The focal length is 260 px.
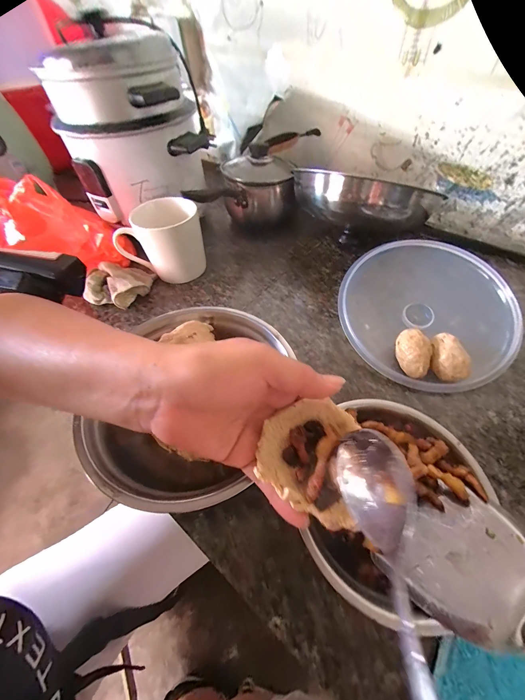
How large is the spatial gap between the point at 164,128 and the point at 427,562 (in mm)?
571

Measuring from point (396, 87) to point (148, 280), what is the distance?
1.579 feet

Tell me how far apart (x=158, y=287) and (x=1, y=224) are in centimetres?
22.0

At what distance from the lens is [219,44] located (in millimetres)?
514

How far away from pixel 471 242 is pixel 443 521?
467 mm

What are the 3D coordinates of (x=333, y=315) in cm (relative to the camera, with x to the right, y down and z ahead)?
(10.2, -5.0, 38.2)

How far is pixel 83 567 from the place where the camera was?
1.151 ft

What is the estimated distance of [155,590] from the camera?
14.01 inches

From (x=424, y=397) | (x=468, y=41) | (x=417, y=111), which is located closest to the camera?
(x=424, y=397)

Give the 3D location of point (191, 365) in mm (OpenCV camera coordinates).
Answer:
(-38, 9, 143)

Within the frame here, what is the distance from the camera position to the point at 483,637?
5.82 inches

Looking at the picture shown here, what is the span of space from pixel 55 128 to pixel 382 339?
1.753ft

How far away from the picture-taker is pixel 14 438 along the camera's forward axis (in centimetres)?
92.5

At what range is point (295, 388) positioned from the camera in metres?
0.159

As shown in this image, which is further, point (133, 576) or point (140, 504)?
point (133, 576)

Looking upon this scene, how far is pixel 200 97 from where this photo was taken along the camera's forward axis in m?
0.566

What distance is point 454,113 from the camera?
1.246ft

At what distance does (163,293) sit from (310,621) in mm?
418

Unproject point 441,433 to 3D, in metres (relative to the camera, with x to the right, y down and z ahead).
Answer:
(0.156, 0.072, 0.230)

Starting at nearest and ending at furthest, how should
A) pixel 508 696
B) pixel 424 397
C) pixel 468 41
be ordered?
1. pixel 508 696
2. pixel 424 397
3. pixel 468 41

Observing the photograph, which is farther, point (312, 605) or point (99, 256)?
point (99, 256)

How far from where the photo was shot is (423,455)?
22.3cm

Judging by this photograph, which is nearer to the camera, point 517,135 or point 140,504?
point 140,504
